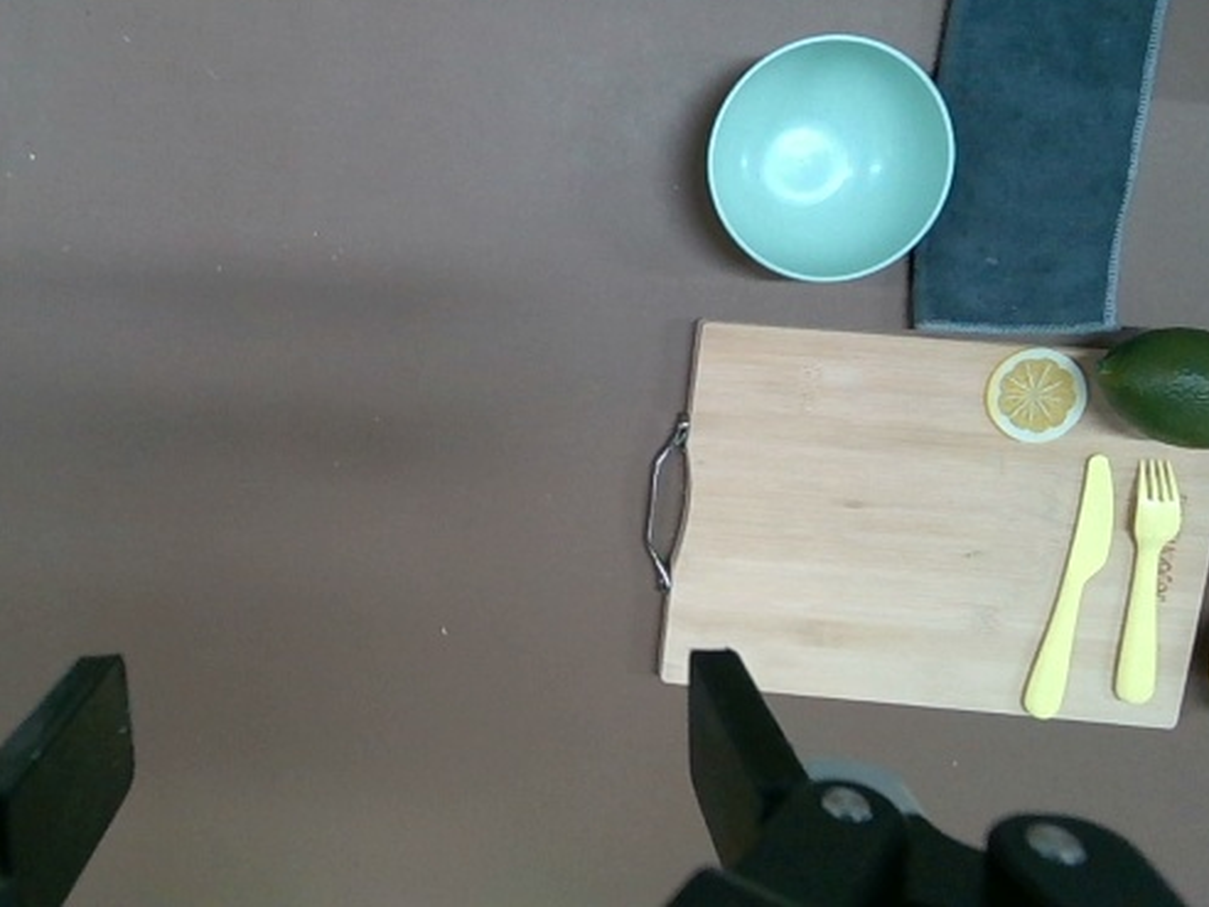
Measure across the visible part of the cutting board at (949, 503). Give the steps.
True size ≈ 23.7 cm
Opposite edges: (931, 706), (964, 342)
Size in pixels = sqrt((964 - 931)^2 + (706 - 342)^2) = 365 px
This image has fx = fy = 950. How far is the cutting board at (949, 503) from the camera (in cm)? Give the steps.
Distance from the camera = focal length * true size / size in pixels = 950 * 23.7 / 365 = 61.7 cm
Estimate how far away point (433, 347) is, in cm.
59.8
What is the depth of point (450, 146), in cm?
57.8
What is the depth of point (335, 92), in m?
0.577
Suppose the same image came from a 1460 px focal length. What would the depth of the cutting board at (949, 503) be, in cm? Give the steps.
Distance from the camera = focal length * true size / size in pixels = 1460 * 23.7 / 365 = 94.8 cm
